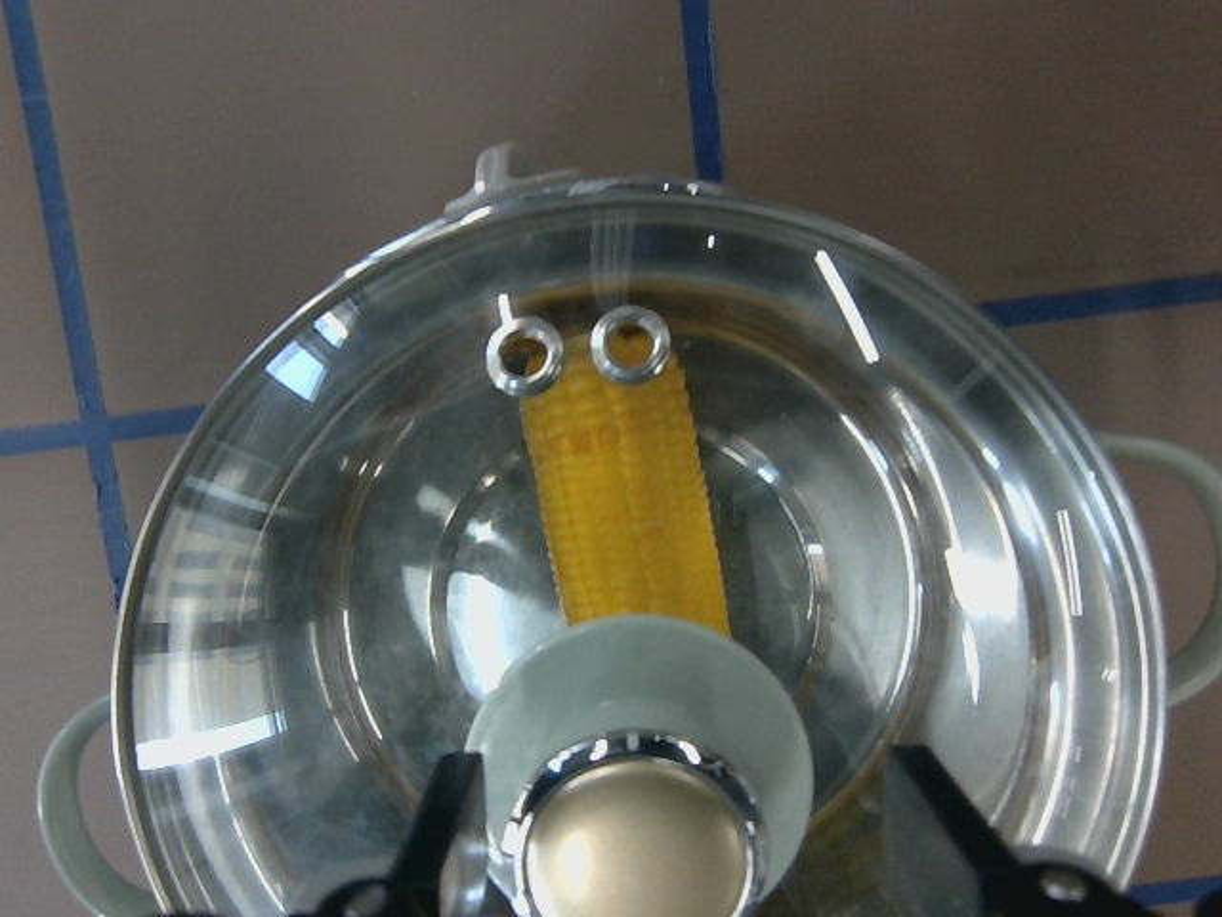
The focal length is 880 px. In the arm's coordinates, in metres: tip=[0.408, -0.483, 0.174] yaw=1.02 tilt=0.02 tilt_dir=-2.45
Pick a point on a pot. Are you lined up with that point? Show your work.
Pot: pixel (405, 497)
Going straight down, the gripper lands at: (681, 777)
Error right in the picture: about -0.077 m
Error up in the picture: about 0.040 m
Picture right, in the arm's axes = (cos(yaw), sin(yaw)) = (cos(1.02), sin(1.02)) = (0.523, 0.852)
Picture up, in the arm's axes = (-sin(yaw), cos(yaw)) = (-0.852, 0.523)
Move = error right * picture right + error up * picture up = -0.077 * (0.523, 0.852) + 0.040 * (-0.852, 0.523) = (-0.074, -0.045) m
Target = tip + move = (0.408, -0.483) + (-0.074, -0.045) = (0.334, -0.528) m
Distance to move = sqrt((-0.074)^2 + (-0.045)^2) = 0.087 m
Lined up (within 0.02 m)? 0.087 >= 0.02, so no
